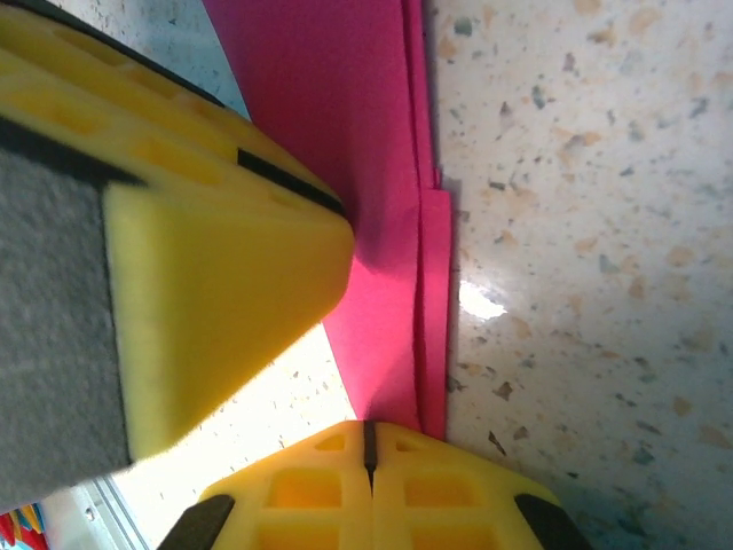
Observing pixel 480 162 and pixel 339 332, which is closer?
pixel 480 162

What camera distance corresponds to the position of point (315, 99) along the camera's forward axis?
0.263 feet

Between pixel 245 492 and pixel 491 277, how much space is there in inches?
1.85

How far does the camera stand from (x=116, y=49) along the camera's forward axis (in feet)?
0.267

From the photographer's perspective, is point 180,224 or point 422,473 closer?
point 180,224

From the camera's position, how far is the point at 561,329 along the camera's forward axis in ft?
0.202

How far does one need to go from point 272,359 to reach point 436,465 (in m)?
0.031

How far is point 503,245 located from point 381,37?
0.036 meters

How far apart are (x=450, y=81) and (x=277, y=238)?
0.110ft

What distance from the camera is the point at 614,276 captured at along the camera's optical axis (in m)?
0.055

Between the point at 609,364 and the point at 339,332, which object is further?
the point at 339,332

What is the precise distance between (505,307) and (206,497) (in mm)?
51

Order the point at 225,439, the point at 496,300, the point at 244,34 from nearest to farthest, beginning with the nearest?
the point at 496,300 < the point at 244,34 < the point at 225,439

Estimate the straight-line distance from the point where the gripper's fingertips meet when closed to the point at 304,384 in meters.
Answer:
0.025

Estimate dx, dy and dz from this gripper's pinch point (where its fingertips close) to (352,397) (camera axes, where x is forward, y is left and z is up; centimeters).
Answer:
(0.1, 0.5, 1.0)

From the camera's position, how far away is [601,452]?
62 mm

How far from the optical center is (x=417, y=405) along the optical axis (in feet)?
0.268

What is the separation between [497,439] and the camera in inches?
2.90

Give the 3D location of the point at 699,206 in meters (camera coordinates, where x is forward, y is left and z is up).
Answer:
(0.048, -0.036, 0.008)

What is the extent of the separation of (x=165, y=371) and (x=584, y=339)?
53mm

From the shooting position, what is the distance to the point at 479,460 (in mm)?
72

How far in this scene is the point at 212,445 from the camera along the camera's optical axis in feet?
0.515

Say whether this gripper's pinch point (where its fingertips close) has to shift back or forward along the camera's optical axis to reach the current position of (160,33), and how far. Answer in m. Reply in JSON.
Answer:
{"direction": "forward", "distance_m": 0.021}

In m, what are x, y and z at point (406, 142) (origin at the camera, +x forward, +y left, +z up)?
(0.069, -0.006, 0.021)

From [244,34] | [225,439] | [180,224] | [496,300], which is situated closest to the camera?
[180,224]

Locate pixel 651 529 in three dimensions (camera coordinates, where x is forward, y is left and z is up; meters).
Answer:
(0.060, -0.038, -0.034)

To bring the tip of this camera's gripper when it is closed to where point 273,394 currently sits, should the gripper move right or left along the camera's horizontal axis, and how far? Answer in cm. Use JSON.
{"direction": "left", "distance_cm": 2.7}
